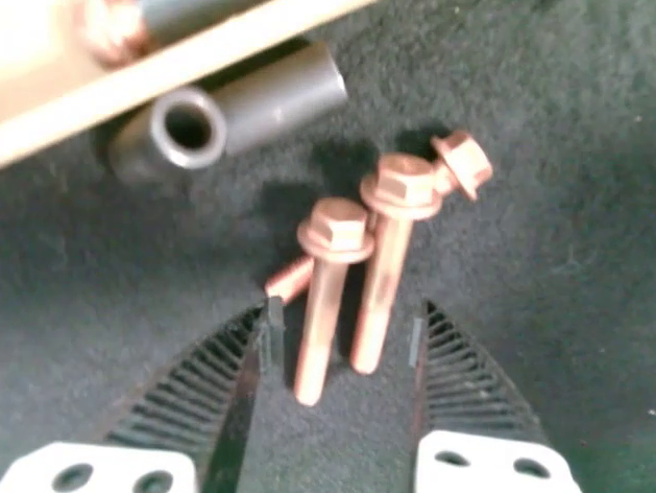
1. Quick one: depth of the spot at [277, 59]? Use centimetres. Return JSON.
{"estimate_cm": 12.7}
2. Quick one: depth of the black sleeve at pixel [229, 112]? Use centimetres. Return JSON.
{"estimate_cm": 12.1}
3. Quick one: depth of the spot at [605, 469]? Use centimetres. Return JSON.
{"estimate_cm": 18.1}
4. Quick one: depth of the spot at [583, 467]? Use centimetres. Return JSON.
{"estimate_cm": 18.0}
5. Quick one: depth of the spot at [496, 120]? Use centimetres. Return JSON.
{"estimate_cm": 13.8}
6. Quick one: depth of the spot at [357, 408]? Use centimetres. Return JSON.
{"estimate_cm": 16.9}
